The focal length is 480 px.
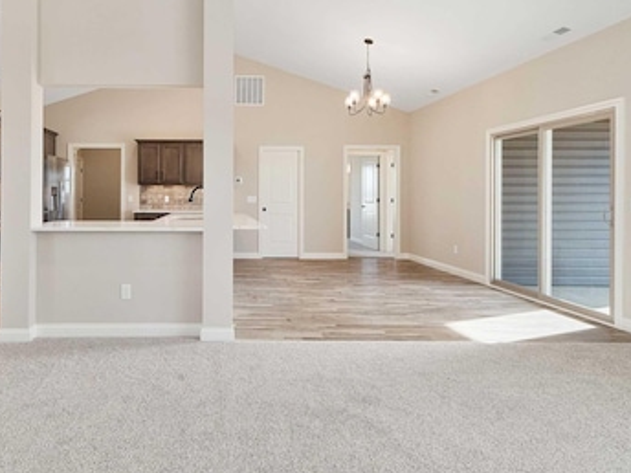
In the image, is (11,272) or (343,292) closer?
(11,272)

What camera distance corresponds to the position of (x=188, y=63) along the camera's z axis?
364cm

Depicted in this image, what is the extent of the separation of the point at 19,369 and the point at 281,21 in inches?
205

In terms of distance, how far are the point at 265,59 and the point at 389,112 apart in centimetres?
248

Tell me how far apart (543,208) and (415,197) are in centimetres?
318

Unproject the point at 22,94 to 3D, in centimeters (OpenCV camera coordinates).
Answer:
(-225, -109, 326)

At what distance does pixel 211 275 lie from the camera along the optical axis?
3.67 meters

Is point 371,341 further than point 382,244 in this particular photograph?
No

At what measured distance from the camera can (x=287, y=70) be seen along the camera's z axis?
8384 mm

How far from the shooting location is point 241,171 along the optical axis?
842 cm

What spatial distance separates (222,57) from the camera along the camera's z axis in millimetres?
3505

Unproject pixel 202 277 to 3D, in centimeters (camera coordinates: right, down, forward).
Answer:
(-91, 32, 372)

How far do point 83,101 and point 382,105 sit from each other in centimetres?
525

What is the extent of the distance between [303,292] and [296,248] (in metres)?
3.01

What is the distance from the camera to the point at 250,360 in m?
3.36

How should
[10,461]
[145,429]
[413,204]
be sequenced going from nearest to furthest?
[10,461]
[145,429]
[413,204]

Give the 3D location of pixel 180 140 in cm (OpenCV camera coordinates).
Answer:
(-243, -173, 813)

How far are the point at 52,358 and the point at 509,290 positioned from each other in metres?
5.28

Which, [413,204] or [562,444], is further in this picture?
[413,204]

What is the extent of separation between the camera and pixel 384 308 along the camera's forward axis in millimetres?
5230

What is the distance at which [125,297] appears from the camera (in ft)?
12.0

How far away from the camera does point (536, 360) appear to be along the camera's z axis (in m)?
3.79

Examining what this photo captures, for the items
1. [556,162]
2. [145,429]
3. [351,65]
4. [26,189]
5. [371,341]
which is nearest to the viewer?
[145,429]
